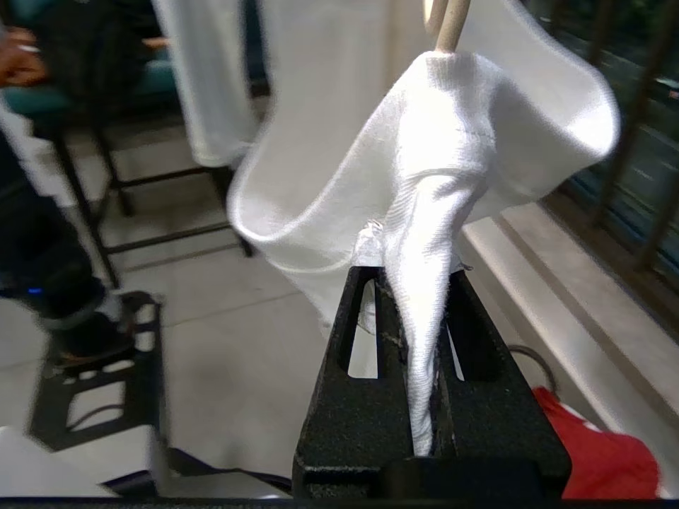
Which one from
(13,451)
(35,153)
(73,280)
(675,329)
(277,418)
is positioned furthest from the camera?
(35,153)

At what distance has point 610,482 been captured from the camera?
48.1 centimetres

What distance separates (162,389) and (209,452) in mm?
502

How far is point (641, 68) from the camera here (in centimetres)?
73.6

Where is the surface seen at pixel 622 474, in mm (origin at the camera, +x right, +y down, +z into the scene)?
(309, 240, 484)

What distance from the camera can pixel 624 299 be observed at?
805 millimetres

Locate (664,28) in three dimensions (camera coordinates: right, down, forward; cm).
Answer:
(49.3, -34.3, 66.8)

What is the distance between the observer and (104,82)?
101.2 cm

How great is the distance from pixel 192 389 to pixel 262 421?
217 mm

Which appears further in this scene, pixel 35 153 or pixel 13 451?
pixel 35 153

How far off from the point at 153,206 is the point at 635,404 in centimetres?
158.8

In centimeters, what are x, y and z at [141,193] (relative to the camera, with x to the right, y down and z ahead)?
(-75.3, -23.5, 179.6)

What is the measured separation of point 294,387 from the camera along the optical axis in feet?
3.575

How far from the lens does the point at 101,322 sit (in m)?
0.568

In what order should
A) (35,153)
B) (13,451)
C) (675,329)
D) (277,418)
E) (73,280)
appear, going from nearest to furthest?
(13,451) < (73,280) < (675,329) < (277,418) < (35,153)

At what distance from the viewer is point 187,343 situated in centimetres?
124.4

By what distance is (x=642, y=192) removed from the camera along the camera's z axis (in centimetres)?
80.2

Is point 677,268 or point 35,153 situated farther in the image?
point 35,153

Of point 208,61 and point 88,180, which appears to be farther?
point 88,180

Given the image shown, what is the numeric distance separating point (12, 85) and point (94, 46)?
0.187 m

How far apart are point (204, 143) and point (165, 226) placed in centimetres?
69.9

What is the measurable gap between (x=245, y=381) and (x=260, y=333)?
15.0cm

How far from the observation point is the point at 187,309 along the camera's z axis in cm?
133.9
